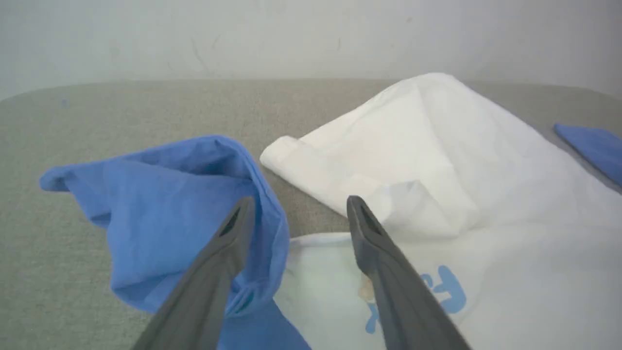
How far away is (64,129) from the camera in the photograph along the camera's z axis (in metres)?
0.244

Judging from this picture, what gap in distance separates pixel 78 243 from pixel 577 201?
391 mm

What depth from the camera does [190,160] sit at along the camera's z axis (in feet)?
0.486

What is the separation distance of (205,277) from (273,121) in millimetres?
212

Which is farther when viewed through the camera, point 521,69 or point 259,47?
point 521,69

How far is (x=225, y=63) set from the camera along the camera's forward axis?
1.537ft

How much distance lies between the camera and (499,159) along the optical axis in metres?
0.226

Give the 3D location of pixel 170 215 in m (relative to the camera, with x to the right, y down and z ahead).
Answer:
(-0.071, 0.024, 0.121)

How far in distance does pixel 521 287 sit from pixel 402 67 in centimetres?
47.7

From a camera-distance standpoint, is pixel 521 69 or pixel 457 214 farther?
pixel 521 69

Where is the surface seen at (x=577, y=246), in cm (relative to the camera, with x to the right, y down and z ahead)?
(19.6, 5.7, 16.6)

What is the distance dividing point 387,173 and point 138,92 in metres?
0.316

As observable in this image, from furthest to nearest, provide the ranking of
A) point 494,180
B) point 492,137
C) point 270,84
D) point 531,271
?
point 270,84, point 492,137, point 494,180, point 531,271

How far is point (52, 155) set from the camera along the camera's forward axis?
8.58 inches

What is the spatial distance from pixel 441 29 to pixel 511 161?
366mm

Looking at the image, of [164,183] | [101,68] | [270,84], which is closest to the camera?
[164,183]

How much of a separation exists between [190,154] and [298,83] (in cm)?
22.7

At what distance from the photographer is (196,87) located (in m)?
0.315

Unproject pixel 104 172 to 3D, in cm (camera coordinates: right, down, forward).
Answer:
(-11.2, 0.2, 12.7)

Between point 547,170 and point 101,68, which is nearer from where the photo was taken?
point 547,170

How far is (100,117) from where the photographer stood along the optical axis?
0.260m

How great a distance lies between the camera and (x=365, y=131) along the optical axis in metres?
0.237

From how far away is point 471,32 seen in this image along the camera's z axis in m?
0.475
